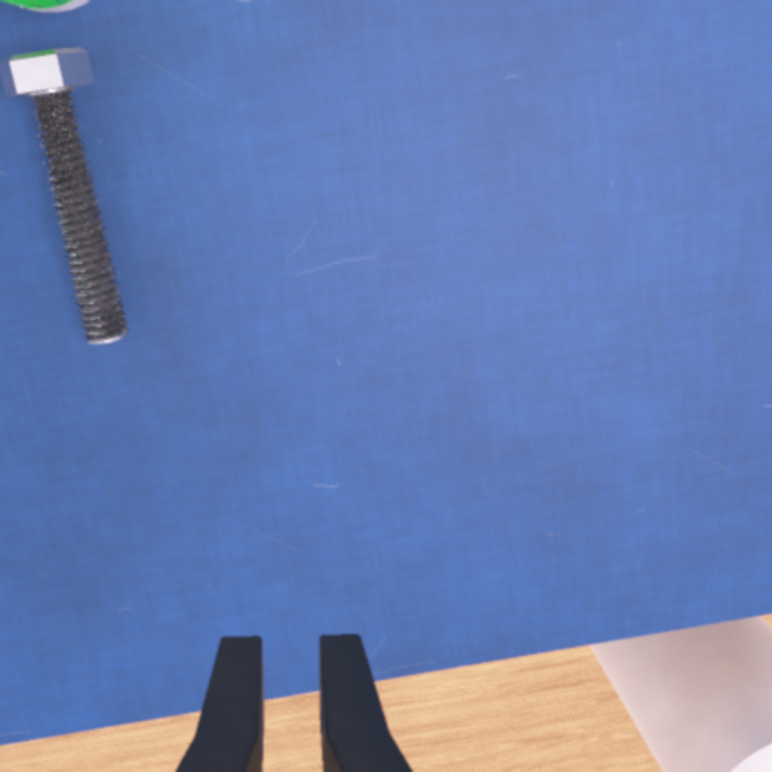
gap fingertips the bolt at (73, 187) (cm): 20
point (89, 632) offset from gripper (L/R) (cm; positive means right): -8
point (489, 230) fingertip range (cm): 21
point (89, 632) approach depth from fingertips (cm): 20
